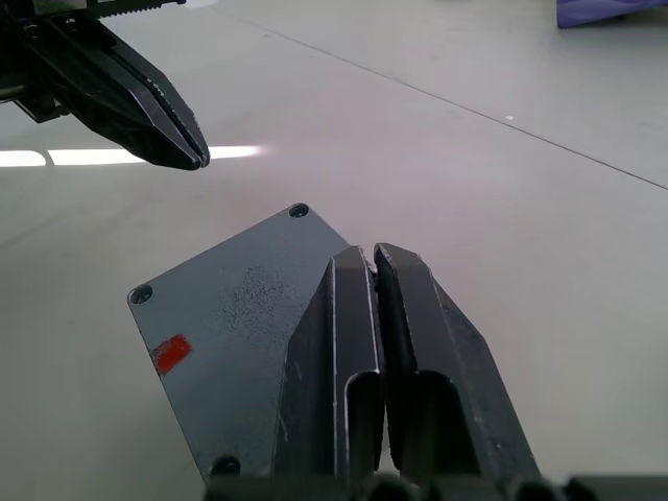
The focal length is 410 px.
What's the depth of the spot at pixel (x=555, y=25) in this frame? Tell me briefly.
381 millimetres, roughly.

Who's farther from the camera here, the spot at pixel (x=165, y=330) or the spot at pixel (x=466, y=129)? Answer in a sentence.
The spot at pixel (x=466, y=129) is more distant.

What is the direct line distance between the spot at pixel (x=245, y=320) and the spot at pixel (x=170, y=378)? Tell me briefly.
About 26 millimetres.

